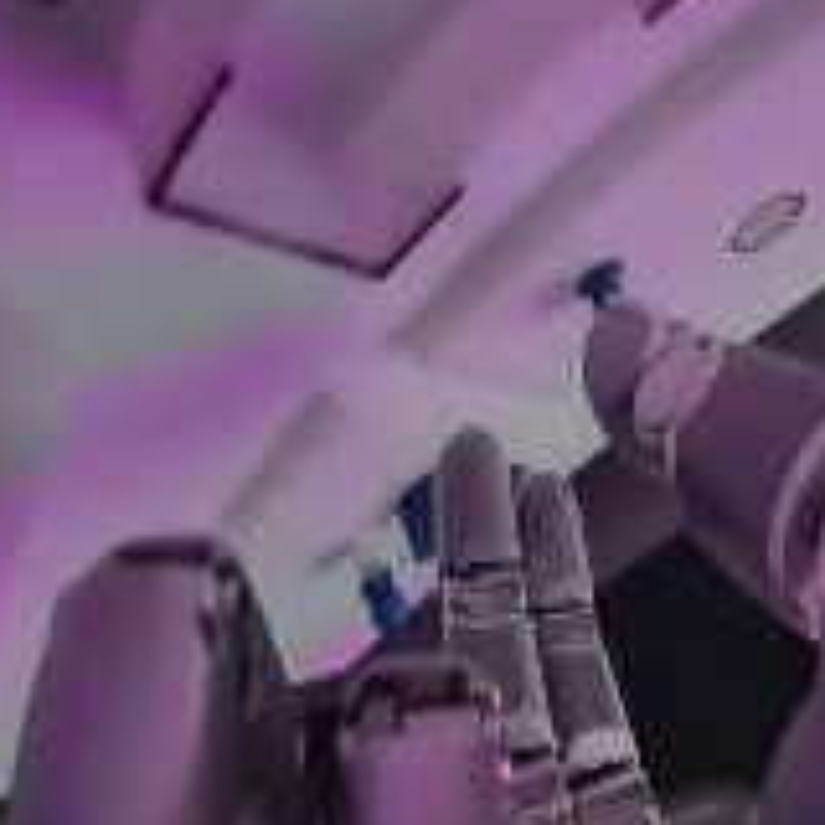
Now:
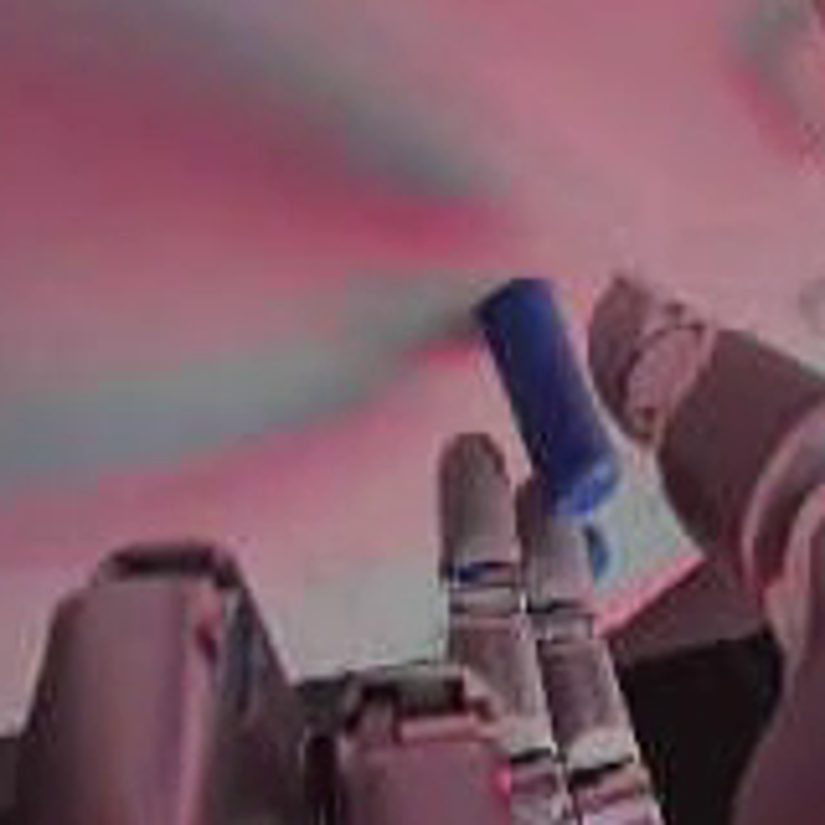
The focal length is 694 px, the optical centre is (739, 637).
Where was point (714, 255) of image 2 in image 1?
[212, 328]
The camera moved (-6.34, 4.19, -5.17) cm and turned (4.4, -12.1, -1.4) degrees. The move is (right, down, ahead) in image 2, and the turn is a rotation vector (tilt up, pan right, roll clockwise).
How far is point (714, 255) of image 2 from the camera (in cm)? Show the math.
In image 1: (212, 328)
Lens distortion: too large to triangulate
Depth ≈ 17.0 cm
